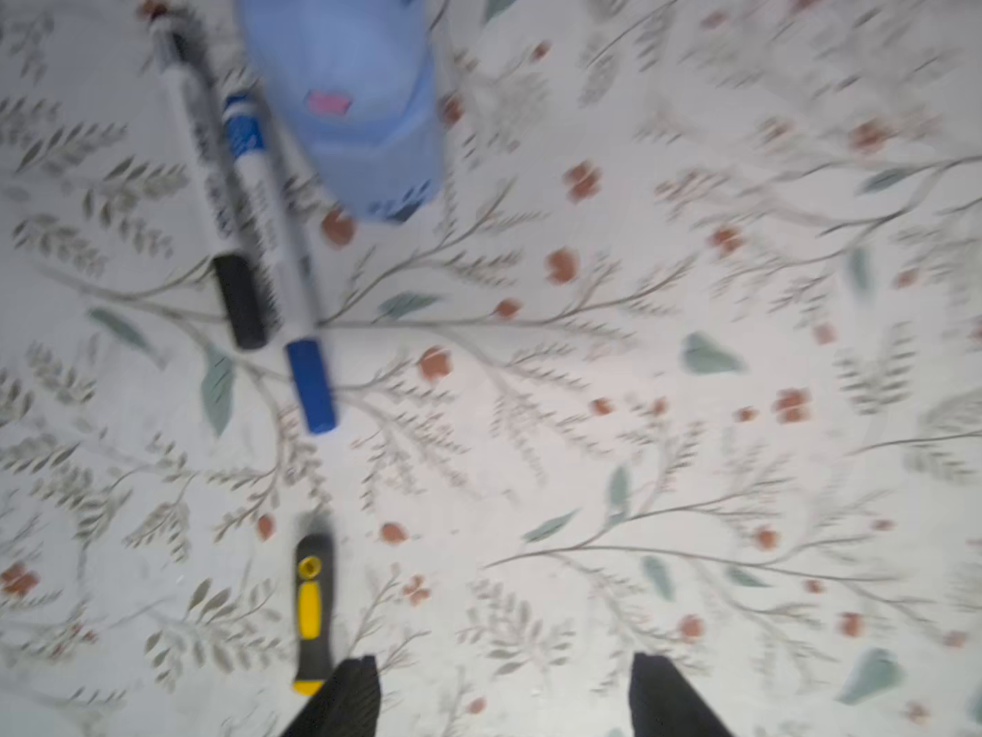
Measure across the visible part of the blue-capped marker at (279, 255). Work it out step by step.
Physical size ~ 14.0 cm
Edges: (240, 93), (322, 432)
Size in the image = sqrt((322 - 240)**2 + (432 - 93)**2) = 349 px
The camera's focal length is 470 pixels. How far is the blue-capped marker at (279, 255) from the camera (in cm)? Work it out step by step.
Depth = focal length * physical size / size in the image = 470 * 14.0 / 349 = 18.9 cm
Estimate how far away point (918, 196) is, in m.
0.229
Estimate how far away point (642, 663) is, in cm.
9.1
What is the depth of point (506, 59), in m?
0.222
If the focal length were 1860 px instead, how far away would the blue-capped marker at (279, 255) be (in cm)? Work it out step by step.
Depth = focal length * physical size / size in the image = 1860 * 14.0 / 349 = 74.6 cm
